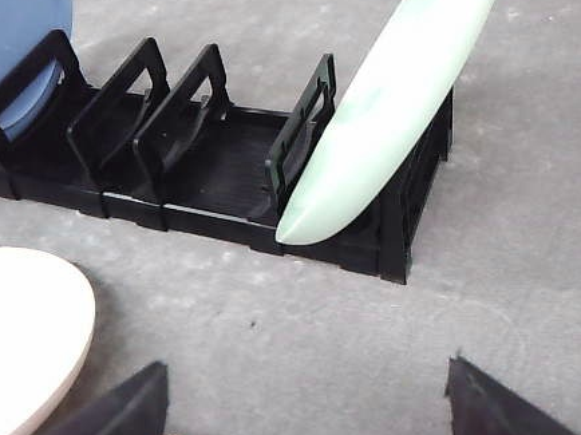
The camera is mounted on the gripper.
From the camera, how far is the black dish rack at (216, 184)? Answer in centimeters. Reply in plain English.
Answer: Seen from the camera, the black dish rack at (216, 184) lies at a depth of 43 cm.
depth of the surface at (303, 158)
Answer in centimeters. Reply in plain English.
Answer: Along the camera's viewing axis, the surface at (303, 158) is 41 cm out.
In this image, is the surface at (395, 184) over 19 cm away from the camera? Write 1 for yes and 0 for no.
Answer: 1
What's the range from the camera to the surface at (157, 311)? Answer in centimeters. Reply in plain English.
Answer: The surface at (157, 311) lies at roughly 37 cm from the camera.
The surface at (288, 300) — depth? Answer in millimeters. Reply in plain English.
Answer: From the lens, the surface at (288, 300) is about 361 mm away.
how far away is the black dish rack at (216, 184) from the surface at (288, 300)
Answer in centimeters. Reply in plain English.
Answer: The 3D distance between the surface at (288, 300) and the black dish rack at (216, 184) comes to 11 cm.
